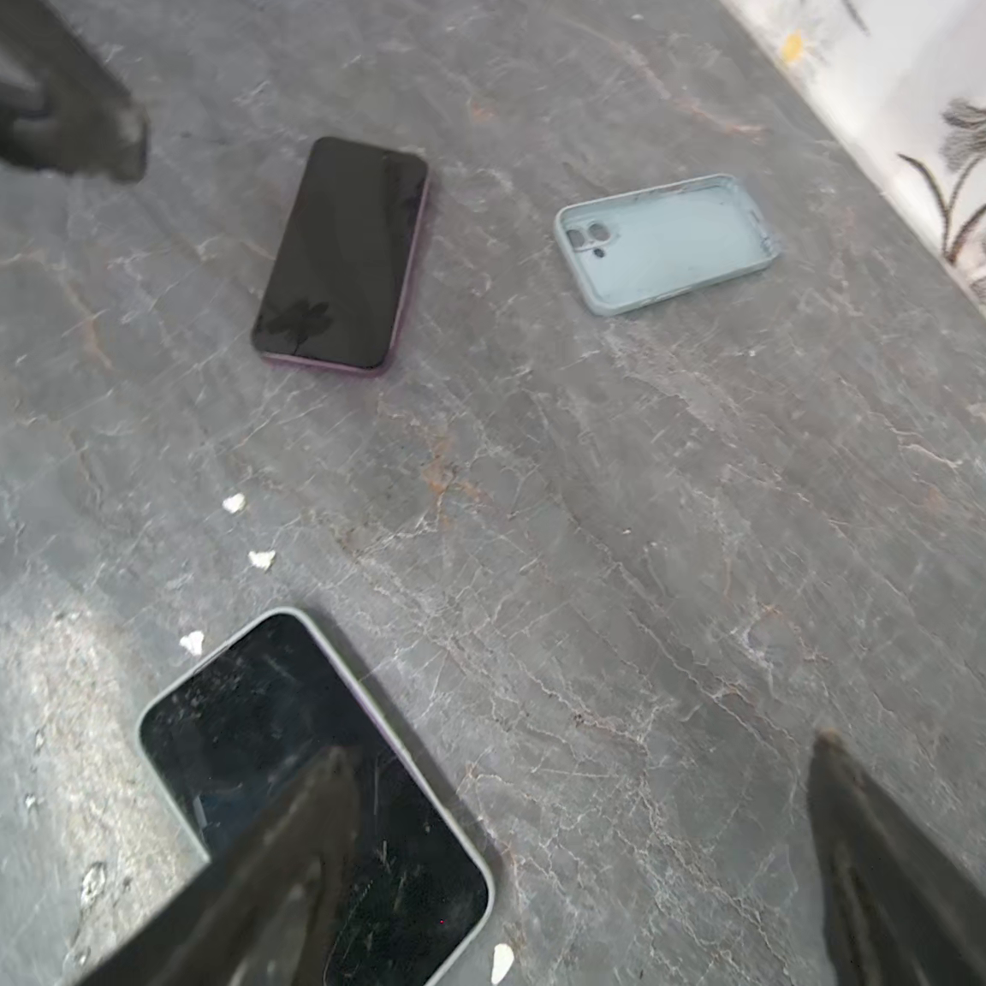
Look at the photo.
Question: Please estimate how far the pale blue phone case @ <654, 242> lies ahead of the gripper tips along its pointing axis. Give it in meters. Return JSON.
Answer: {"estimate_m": 0.345}

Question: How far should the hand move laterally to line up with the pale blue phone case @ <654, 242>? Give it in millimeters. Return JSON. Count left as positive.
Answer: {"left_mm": -57}

